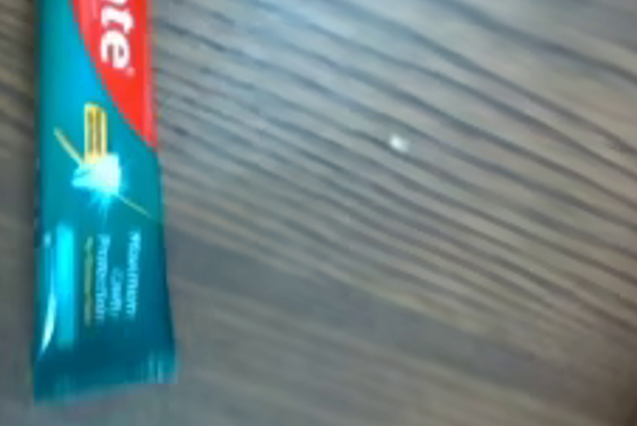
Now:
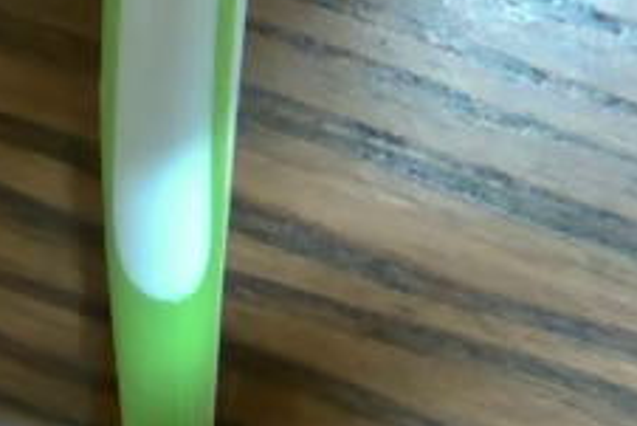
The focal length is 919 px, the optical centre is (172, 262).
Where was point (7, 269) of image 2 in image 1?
out of view
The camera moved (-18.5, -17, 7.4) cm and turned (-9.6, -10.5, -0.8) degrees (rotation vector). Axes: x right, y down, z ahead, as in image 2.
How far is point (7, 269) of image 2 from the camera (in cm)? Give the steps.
In image 1: out of view, so can't triangulate
Estimated depth ≈ 8.6 cm
